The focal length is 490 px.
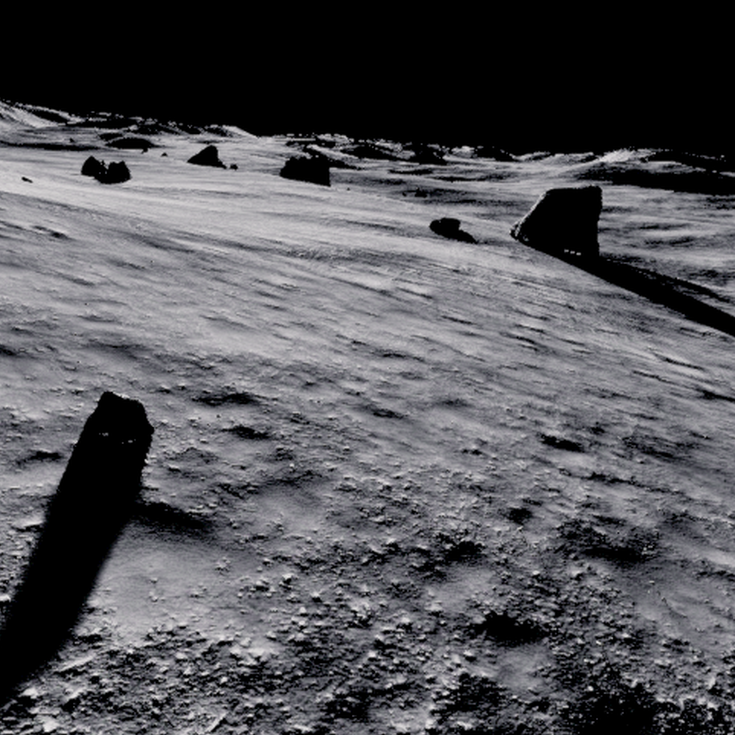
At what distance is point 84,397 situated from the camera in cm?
684

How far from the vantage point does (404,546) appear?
5.65 meters

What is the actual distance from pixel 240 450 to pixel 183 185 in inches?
2385

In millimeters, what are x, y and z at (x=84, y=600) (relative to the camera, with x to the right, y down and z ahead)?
(-2350, 1948, 4172)

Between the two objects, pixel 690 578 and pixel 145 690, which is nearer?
pixel 145 690

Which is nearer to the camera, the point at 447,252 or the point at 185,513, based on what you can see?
the point at 185,513

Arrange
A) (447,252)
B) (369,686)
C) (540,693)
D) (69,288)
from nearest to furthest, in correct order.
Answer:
(369,686), (540,693), (69,288), (447,252)

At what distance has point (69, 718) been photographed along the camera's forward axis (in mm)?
3363

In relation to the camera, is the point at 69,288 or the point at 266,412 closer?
the point at 266,412

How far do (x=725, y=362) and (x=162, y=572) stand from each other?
22.0 meters

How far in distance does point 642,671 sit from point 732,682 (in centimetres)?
107

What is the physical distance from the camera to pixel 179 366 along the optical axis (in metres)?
8.23

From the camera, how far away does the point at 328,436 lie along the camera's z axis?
7.37m

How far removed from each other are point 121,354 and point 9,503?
11.9 ft

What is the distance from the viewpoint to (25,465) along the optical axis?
5.42 meters

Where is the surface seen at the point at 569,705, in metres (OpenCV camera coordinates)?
(1.86, 3.11, 4.29)

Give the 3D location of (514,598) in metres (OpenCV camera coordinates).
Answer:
(1.65, 2.58, 5.28)

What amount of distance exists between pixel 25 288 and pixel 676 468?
12.8 metres

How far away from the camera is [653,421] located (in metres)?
10.9

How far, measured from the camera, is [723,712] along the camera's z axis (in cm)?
451

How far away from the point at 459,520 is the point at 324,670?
2.74 meters

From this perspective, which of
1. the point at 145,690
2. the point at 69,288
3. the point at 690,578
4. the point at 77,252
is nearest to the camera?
the point at 145,690

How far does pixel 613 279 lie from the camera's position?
117 ft
